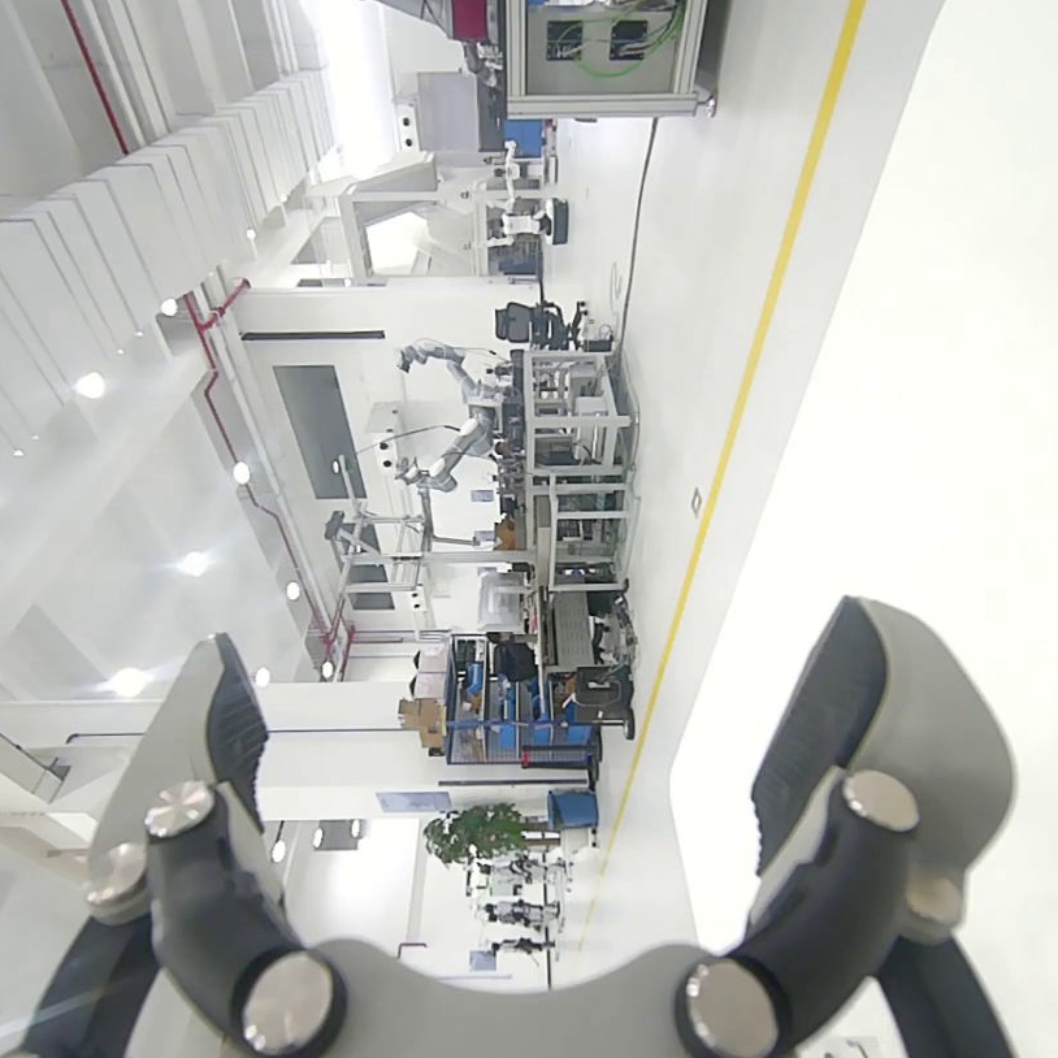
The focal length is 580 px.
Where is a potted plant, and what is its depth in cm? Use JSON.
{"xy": [478, 837], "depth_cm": 625.2}
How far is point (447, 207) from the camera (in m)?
6.156
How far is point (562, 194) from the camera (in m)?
5.873
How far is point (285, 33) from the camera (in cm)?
566.1
